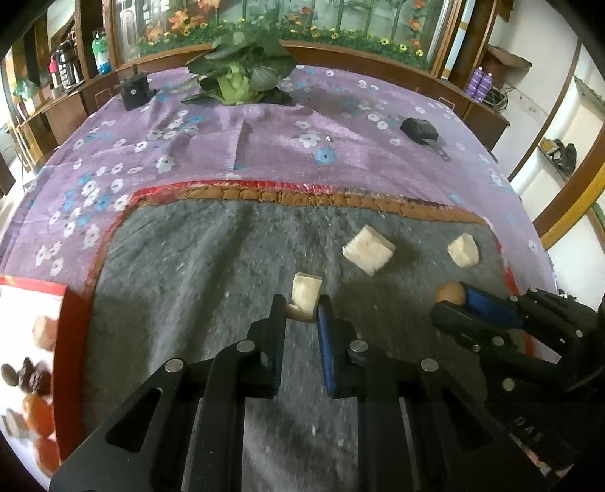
To tow the leafy plant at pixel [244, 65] farther from the pale chunk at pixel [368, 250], which way should the robot drag it, left or right? Answer: left
Trading the positions of the leafy plant and the brown round fruit at pixel [452, 293], which of them, the leafy plant or the brown round fruit at pixel [452, 293], moves to the right? Answer: the leafy plant
With focus locked on the leafy plant, does the pale chunk sit behind the focus or in front of the focus? Answer: in front of the focus
